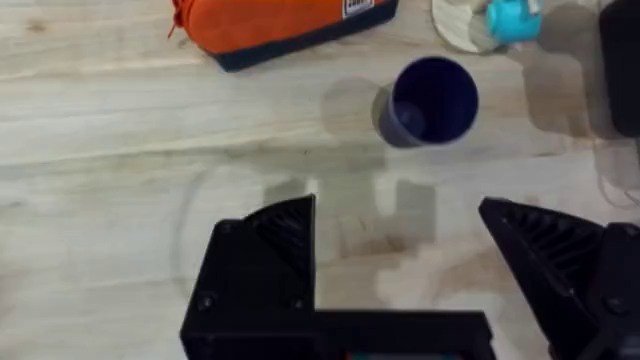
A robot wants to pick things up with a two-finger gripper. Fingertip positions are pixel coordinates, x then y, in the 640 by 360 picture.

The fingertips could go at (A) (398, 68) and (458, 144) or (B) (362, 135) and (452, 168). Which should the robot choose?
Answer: A

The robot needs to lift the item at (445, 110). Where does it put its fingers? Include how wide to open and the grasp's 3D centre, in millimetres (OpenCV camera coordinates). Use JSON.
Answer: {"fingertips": [[395, 70], [454, 147]], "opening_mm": 90, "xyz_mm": [100, -69, 337]}

